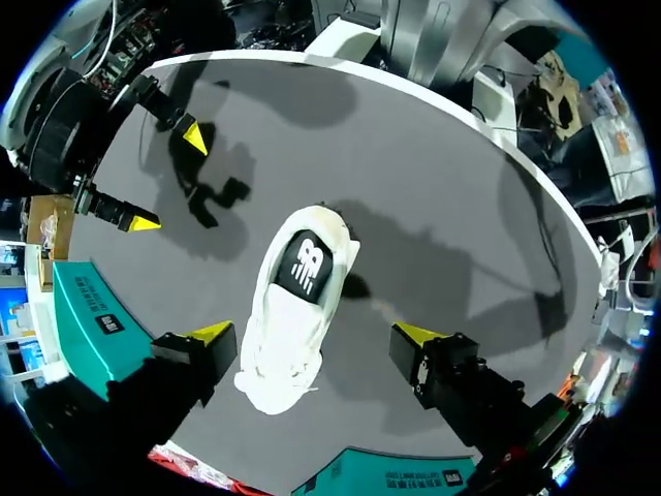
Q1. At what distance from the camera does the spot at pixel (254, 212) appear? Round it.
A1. Approximately 30 centimetres.

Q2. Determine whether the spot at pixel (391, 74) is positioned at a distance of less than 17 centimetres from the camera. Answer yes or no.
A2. no

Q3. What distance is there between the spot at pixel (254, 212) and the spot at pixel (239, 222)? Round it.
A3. Best guess: 3 centimetres.

